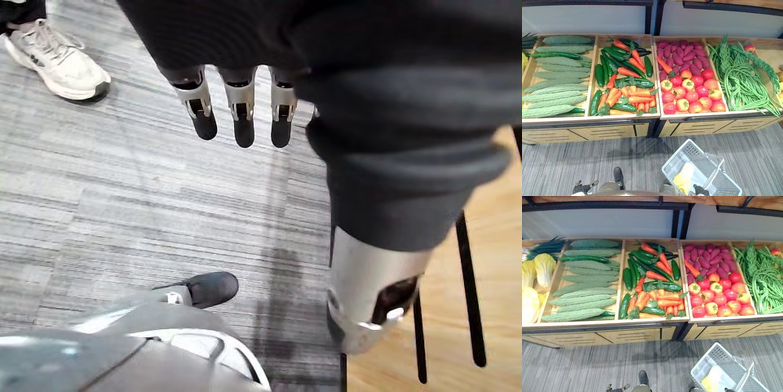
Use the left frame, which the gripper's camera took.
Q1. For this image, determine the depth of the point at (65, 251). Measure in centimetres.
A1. Roughly 51.3 centimetres.

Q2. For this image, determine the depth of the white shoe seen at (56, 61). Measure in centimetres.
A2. Roughly 55.5 centimetres.

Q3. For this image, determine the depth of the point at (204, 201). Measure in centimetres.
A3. Roughly 62.6 centimetres.

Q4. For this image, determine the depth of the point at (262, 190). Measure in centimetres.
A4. Roughly 68.6 centimetres.

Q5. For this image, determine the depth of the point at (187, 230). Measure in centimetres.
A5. Roughly 59.3 centimetres.

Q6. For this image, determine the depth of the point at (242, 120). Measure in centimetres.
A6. Roughly 17.3 centimetres.

